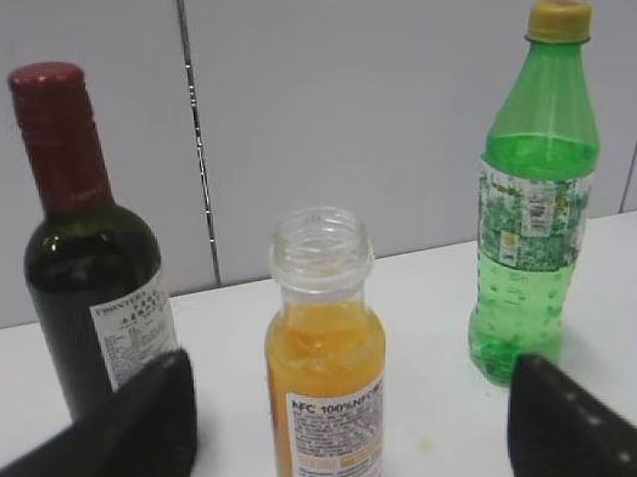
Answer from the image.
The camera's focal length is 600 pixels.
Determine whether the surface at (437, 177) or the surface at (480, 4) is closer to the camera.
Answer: The surface at (480, 4).
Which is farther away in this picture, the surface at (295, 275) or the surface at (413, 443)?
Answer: The surface at (413, 443).
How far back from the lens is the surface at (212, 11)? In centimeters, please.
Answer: 40.1 cm.
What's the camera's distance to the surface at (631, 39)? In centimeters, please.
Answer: 49.9 cm.
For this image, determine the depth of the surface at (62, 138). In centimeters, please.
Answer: 24.5 cm.
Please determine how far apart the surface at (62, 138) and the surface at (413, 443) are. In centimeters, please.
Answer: 25.4 cm.
